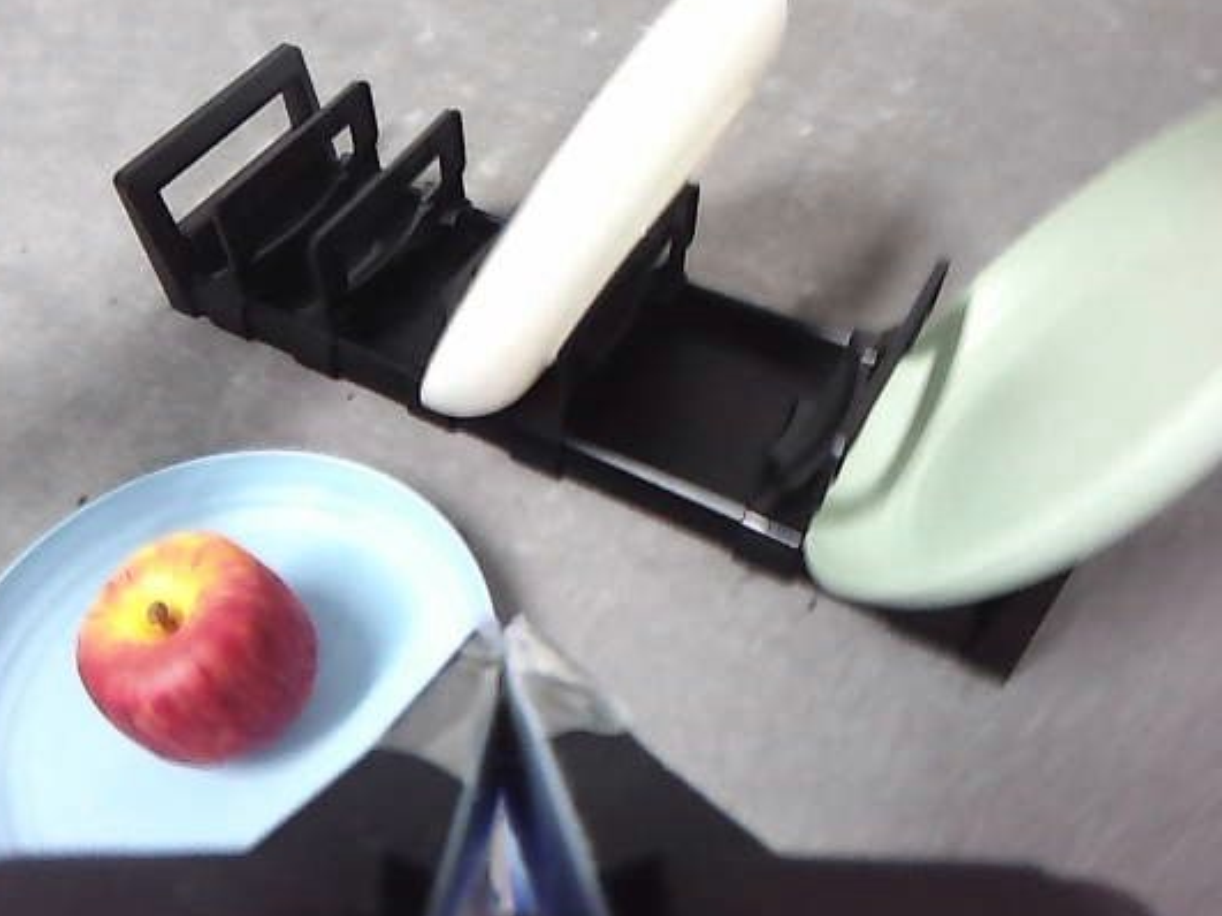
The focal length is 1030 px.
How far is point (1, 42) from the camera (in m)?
0.688
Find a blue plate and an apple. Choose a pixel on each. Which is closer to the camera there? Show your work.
Blue plate: at (21, 772), depth ≈ 36.6 cm
Apple: at (196, 645), depth ≈ 31.4 cm
Compare the depths: 31.4 < 36.6
Closer to the camera: apple
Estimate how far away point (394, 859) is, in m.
0.065
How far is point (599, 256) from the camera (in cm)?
30.6
